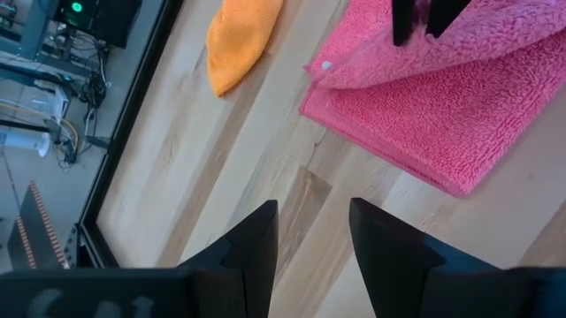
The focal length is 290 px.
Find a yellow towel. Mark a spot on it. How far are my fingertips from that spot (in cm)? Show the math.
Where the fingertips would meet: at (312, 211), depth ≈ 11.0 cm
Yellow towel: at (242, 23), depth ≈ 29.7 cm
Forward = object depth − fingertip depth = 29.7 − 11.0 = 18.7 cm
Right of the fingertips ≈ -5.5 cm
Down from the fingertips ≈ -16.4 cm
Distance = √(forward² + right² + down²) = √(18.7² + (-5.5)² + (-16.4)²) = 25.5 cm
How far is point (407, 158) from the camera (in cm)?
20.8
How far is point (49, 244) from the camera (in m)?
2.753
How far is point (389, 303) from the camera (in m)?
0.074
